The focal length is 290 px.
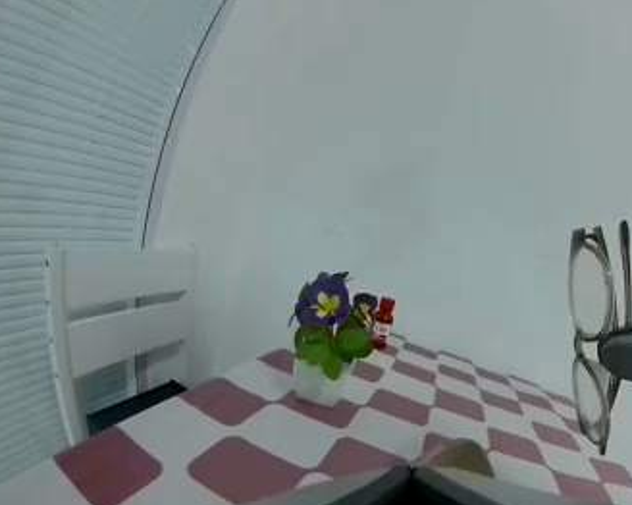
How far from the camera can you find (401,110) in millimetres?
708

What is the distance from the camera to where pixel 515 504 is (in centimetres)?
4.8

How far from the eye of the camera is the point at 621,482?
16.2 centimetres

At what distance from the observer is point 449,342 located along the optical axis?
622 millimetres

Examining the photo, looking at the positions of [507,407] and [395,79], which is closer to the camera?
[507,407]

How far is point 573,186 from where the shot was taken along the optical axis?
0.514m

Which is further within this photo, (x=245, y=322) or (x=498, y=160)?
(x=245, y=322)

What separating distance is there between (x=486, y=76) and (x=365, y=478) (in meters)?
0.846

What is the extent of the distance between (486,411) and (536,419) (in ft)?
0.354

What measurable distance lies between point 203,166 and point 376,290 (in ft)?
1.688

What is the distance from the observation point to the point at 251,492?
180 mm

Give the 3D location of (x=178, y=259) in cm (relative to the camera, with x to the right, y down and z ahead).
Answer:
(-32.7, 0.6, 71.4)

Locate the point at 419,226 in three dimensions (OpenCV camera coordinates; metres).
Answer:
(0.238, -0.069, 0.674)

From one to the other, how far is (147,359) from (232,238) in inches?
15.13

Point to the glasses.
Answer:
[592, 328]

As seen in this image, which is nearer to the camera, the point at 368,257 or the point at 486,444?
the point at 486,444

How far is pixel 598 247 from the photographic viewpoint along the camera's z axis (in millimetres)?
115

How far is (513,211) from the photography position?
57.6 centimetres
